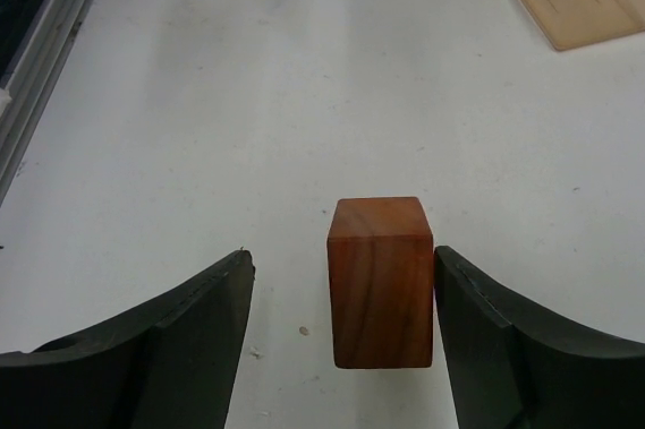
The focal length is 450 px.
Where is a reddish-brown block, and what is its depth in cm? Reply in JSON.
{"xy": [380, 280], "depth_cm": 13.0}
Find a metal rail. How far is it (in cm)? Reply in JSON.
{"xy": [50, 40], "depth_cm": 37.6}
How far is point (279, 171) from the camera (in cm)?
28.6
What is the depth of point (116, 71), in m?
0.349
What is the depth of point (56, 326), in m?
0.247
